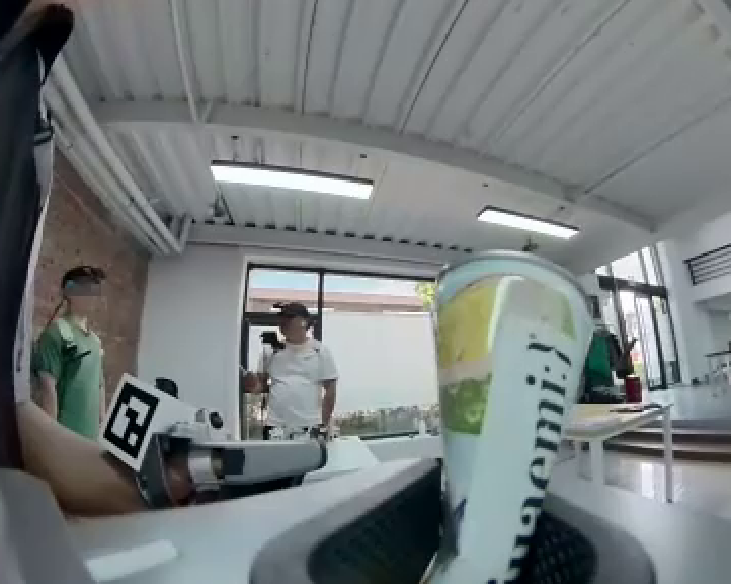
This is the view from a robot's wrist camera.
What's the 3D distance pixel 241,171 to pixel 209,378? Tell me briefly. It's about 2.24 m.
If I drew a straight line from pixel 191,189 to pixel 440,238, how long would it be? Tell me briefly. That's roughly 2.81 m.
Is it pixel 349,414 or pixel 191,189 that's farther from the camera? Tell me briefly. I think pixel 349,414.
